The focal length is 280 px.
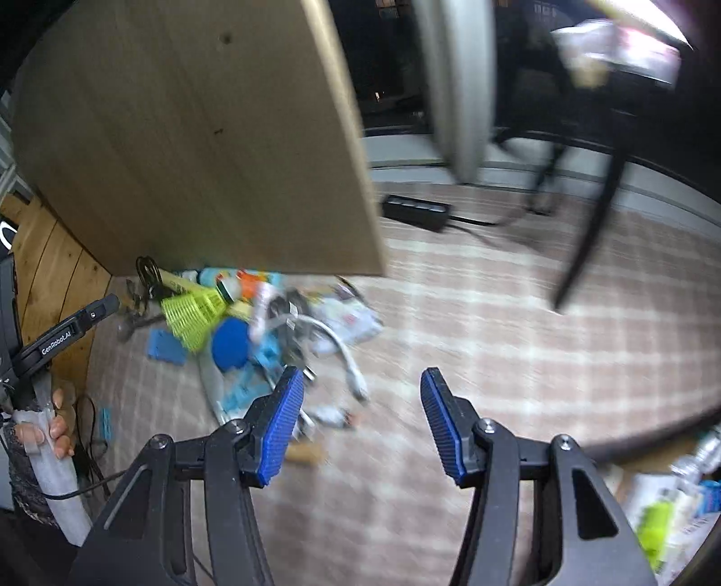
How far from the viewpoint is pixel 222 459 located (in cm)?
6.0

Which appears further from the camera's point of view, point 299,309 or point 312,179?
point 299,309

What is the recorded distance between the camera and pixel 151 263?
234 mm

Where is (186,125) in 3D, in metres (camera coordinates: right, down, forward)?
(-0.119, -0.119, 0.133)

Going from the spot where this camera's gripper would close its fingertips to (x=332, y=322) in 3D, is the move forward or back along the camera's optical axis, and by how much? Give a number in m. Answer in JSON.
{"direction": "forward", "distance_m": 0.085}

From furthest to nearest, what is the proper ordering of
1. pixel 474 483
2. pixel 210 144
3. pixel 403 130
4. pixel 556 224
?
1. pixel 403 130
2. pixel 556 224
3. pixel 210 144
4. pixel 474 483

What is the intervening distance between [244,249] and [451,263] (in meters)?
0.184

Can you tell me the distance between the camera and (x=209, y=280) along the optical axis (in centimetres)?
24.3

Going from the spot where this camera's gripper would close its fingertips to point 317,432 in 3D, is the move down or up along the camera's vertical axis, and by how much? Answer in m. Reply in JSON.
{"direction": "down", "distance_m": 0.060}

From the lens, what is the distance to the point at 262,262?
25.4 centimetres

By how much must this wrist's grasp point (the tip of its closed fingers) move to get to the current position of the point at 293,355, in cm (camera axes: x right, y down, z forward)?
(-5.5, 0.7, 8.0)

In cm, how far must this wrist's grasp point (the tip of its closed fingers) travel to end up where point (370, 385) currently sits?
6.4

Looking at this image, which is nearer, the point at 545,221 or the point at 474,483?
the point at 474,483

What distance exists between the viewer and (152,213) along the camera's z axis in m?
0.221

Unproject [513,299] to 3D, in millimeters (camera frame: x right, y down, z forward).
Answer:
(111, -1, 183)

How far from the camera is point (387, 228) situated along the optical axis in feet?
0.768

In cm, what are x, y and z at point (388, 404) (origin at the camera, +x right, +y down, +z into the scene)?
(1.8, 7.1, 18.1)

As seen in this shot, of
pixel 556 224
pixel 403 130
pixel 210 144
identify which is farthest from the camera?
pixel 403 130

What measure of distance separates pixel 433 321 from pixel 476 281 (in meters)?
0.045

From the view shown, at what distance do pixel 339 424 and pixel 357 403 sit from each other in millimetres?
20

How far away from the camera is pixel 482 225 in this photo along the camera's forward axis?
209mm

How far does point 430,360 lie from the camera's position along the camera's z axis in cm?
18.4

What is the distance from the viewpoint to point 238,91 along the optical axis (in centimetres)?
11.3

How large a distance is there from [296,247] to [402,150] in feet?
0.481

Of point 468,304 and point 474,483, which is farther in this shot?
point 468,304

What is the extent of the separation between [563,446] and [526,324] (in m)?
0.133
